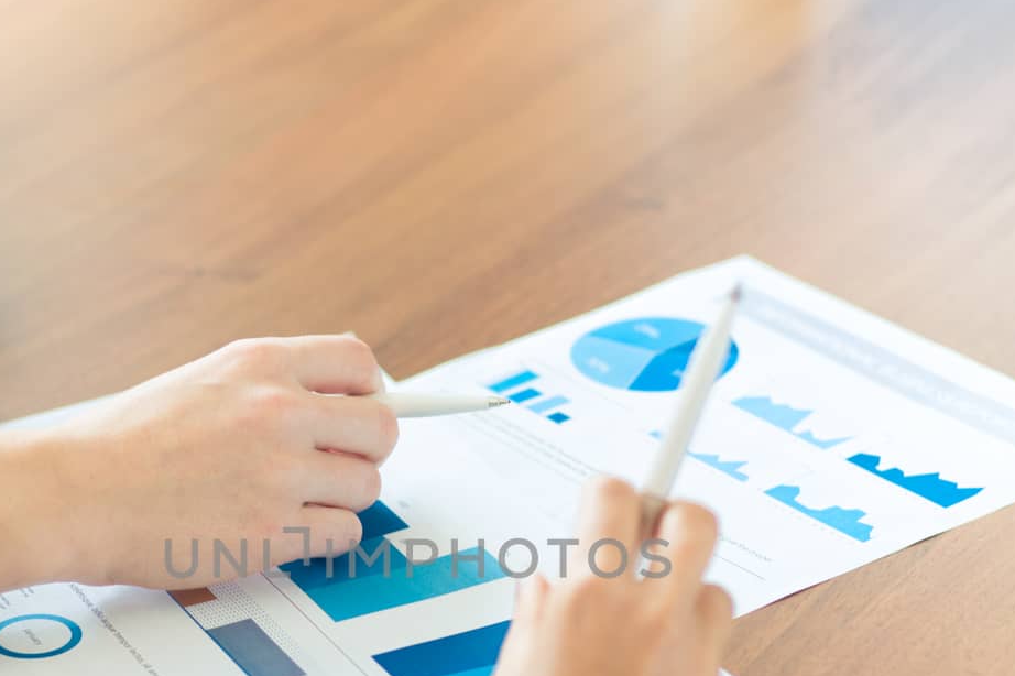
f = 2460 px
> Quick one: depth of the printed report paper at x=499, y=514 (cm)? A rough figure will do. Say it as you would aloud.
seventy-one centimetres
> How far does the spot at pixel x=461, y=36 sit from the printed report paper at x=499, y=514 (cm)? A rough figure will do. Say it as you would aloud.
thirty-one centimetres
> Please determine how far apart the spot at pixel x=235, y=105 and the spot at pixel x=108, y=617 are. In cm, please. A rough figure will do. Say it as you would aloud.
thirty centimetres
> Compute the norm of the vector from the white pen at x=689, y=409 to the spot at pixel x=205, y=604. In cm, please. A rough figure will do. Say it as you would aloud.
fifteen centimetres
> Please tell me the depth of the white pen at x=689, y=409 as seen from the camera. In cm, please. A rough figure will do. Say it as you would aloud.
sixty-two centimetres
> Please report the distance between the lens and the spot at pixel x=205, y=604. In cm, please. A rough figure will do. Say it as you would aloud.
sixty-nine centimetres
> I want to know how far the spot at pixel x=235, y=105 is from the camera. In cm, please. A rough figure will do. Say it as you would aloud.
ninety-two centimetres
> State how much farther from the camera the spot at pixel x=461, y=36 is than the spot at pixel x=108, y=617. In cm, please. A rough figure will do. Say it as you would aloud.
twenty-eight centimetres
